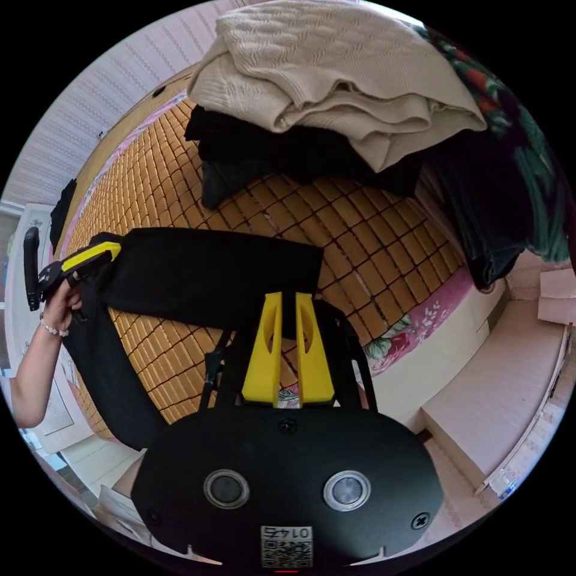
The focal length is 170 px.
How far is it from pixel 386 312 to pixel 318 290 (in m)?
0.099

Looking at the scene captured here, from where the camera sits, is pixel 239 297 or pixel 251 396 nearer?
pixel 251 396

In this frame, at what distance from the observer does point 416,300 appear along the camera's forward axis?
7.83 inches

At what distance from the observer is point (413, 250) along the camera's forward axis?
0.651 feet

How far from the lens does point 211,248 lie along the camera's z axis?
228 mm

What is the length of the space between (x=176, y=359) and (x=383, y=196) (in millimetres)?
429

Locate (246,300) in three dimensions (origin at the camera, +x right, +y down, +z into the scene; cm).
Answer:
(-5.4, 0.9, 22.3)

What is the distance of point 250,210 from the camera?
22.6 cm

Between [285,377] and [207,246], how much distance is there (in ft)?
0.719

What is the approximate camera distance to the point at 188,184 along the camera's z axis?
9.49 inches

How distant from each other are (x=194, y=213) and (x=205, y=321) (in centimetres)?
18.0

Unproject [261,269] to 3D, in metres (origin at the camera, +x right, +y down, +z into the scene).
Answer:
(-0.034, -0.033, 0.220)

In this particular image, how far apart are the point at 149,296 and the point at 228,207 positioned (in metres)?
0.209

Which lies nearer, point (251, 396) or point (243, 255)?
point (251, 396)

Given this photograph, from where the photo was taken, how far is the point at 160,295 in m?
0.239

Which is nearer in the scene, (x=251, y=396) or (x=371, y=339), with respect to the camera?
(x=251, y=396)

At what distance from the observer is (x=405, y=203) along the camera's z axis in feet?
0.650

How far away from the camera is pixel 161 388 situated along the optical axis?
250mm

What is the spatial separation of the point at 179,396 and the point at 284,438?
0.326 m

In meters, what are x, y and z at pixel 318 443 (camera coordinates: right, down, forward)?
(0.010, 0.045, 0.038)

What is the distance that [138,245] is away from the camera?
24.5cm
